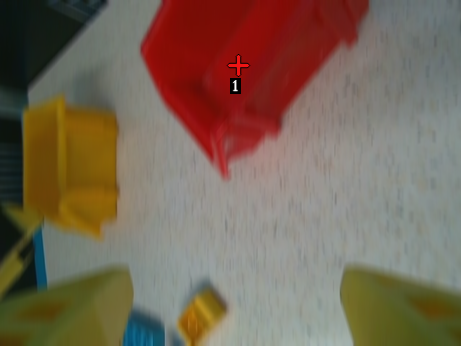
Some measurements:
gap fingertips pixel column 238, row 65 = 23 cm
